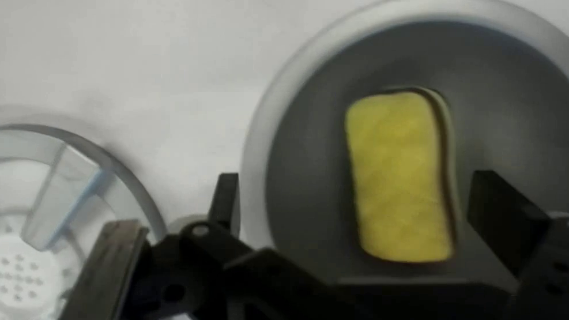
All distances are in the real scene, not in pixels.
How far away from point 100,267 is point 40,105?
13.1 cm

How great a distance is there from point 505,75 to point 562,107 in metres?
0.024

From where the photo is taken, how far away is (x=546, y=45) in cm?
16.3

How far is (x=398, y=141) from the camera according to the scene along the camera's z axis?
171 mm

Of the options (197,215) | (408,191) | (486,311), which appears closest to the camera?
(486,311)

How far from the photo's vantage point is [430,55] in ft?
0.582

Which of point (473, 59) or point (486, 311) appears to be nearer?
point (486, 311)

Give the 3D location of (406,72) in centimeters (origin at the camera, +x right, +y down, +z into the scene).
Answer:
(5.3, -3.8, 18.2)

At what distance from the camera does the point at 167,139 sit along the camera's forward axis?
0.642ft

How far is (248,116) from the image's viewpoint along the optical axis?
0.192 metres

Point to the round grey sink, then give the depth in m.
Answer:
(255, 166), 0.184 m

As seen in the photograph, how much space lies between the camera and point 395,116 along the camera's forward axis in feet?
0.558

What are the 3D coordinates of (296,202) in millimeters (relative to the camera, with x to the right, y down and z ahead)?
(5, 19, 189)

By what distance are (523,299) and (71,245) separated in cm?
17.7

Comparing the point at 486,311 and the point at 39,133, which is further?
the point at 39,133

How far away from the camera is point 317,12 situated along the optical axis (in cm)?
18.3

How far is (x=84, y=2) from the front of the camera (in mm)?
188

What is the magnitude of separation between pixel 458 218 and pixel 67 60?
0.618 feet
